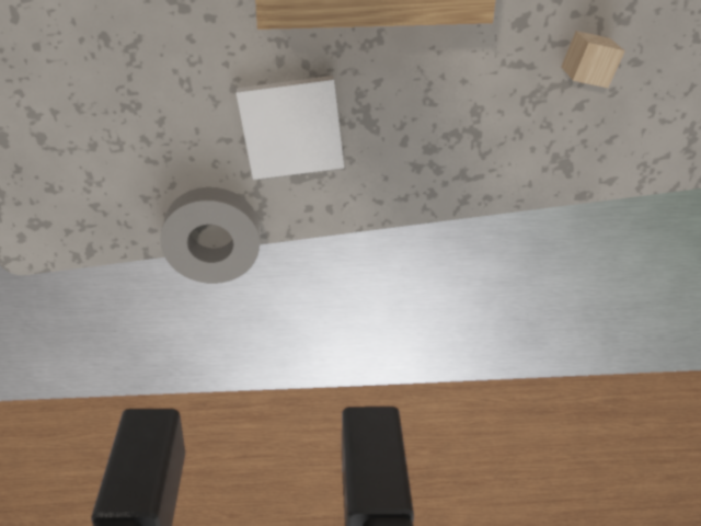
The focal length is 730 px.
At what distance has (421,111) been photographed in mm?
478

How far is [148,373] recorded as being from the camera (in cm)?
58.9

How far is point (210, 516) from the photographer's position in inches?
84.41

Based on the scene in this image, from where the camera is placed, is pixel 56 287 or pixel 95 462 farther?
pixel 95 462

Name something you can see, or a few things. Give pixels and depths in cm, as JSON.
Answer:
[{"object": "tile", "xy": [291, 127], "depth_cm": 46.9}, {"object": "cube", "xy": [592, 59], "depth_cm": 44.3}]

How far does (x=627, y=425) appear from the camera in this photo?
204.6 cm

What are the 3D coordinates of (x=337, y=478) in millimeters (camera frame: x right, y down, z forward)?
(-36, 614, 2086)

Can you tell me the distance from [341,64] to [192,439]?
166.8 centimetres

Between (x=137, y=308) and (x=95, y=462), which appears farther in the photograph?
(x=95, y=462)

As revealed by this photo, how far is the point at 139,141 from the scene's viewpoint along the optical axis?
474 mm

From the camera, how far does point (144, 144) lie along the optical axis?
476 mm

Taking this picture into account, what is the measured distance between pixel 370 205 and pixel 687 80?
8.67 inches

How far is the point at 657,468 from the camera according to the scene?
2161mm

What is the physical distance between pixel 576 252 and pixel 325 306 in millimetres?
193

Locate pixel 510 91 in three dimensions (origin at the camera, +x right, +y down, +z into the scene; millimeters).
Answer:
(103, -110, 475)

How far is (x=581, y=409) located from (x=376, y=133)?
5.564 feet

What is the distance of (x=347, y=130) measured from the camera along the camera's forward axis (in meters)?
0.482
